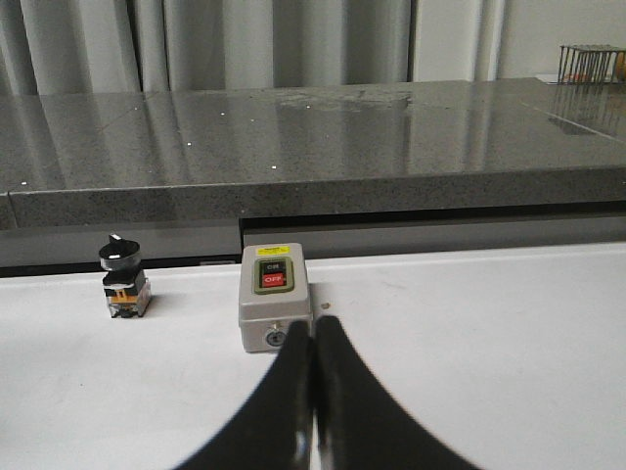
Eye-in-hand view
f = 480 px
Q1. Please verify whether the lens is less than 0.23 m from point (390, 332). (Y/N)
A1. N.

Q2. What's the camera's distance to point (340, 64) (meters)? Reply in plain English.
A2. About 1.100 m.

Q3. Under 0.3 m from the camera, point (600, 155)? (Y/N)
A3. N.

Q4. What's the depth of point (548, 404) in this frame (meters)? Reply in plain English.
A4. Around 0.343 m.

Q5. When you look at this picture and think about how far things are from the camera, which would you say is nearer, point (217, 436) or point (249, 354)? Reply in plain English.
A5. Pretty sure it's point (217, 436).

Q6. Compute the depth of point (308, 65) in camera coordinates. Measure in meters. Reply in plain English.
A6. About 1.146 m.

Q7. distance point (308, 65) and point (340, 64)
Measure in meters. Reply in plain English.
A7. 0.088 m

